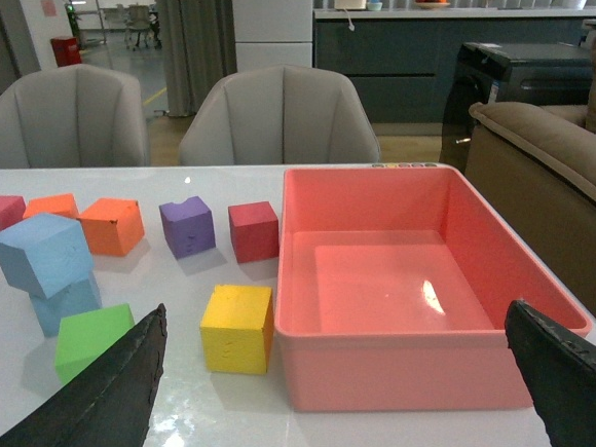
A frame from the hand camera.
camera-to-point at <97, 307> distance (cm): 46
the point at <154, 364> camera range (cm): 9
the point at <544, 358> ↔ the point at <97, 307> distance (cm): 48
